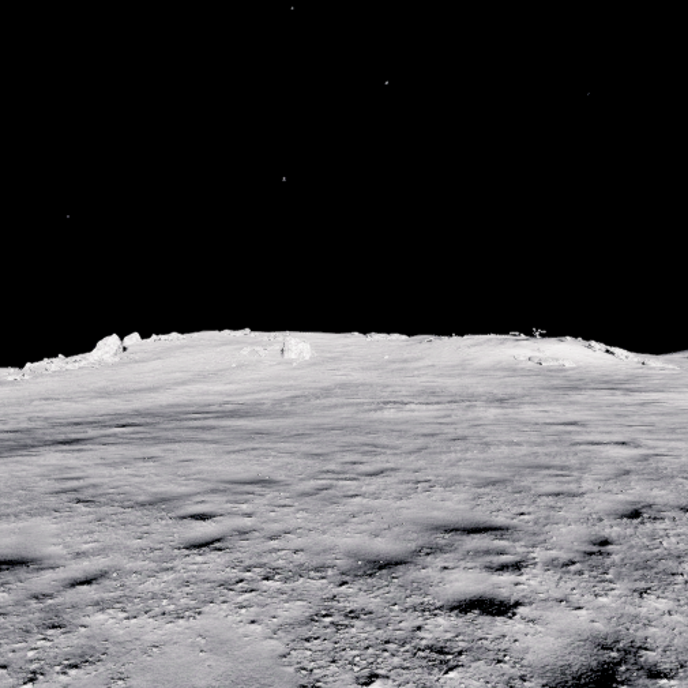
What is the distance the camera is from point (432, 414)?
1721 cm

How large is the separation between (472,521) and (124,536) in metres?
4.67

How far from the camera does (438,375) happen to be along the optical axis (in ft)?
107

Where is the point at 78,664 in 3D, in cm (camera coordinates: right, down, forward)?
(-198, 238, 310)

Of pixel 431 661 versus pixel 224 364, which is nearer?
pixel 431 661

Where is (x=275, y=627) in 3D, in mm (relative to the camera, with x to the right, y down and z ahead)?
(-579, 2369, 3607)

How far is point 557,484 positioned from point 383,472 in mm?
3097

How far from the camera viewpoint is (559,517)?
631 cm

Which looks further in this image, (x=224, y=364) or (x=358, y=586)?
(x=224, y=364)

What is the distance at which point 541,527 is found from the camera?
19.3ft

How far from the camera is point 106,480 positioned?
27.7 feet

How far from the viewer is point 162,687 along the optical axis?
290 cm

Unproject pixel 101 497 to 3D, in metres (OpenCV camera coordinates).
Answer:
(-4.20, 2.68, 7.24)

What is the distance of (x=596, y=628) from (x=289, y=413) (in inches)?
611

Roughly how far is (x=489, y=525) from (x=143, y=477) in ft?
21.6

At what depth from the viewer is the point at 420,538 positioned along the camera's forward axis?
18.1 ft

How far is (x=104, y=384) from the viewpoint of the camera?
3555 cm

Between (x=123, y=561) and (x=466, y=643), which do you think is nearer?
(x=466, y=643)

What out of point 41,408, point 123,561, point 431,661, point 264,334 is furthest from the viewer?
point 264,334

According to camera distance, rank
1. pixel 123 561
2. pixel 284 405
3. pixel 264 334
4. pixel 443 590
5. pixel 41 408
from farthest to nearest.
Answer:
pixel 264 334
pixel 41 408
pixel 284 405
pixel 123 561
pixel 443 590

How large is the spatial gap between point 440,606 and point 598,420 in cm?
1373

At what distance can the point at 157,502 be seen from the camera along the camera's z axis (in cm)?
699

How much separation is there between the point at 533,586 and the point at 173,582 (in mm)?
3547
